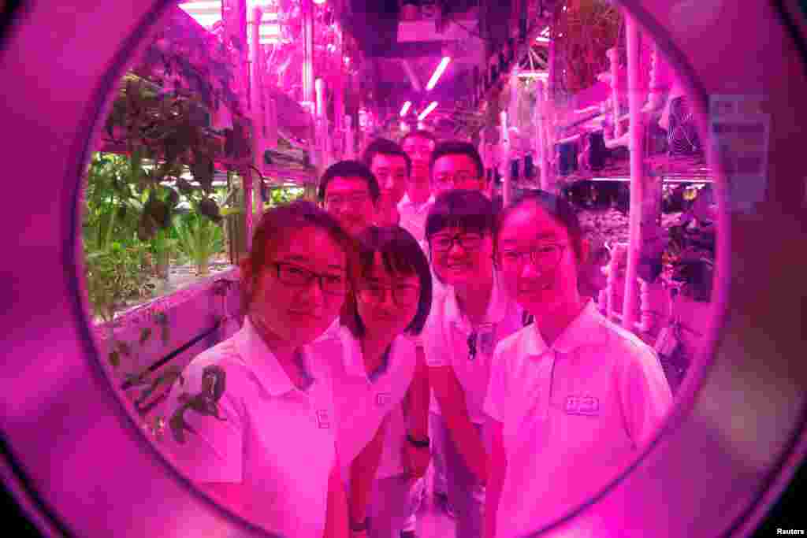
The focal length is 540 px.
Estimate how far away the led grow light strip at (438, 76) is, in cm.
144.0
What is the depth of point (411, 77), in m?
1.396
